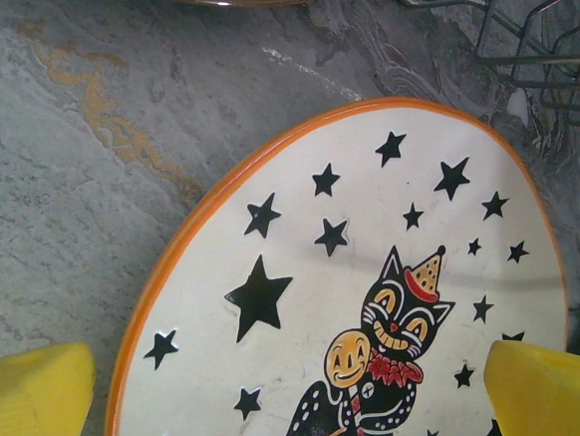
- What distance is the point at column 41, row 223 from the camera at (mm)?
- 106 mm, roughly.
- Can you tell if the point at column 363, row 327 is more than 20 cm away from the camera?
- No
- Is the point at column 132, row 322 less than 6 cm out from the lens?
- No
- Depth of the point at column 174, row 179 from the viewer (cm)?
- I'd say 12.4 cm.
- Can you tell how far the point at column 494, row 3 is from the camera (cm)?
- Approximately 19.8 cm.
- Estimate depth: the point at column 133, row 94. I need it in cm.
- It's 11.6 cm away.
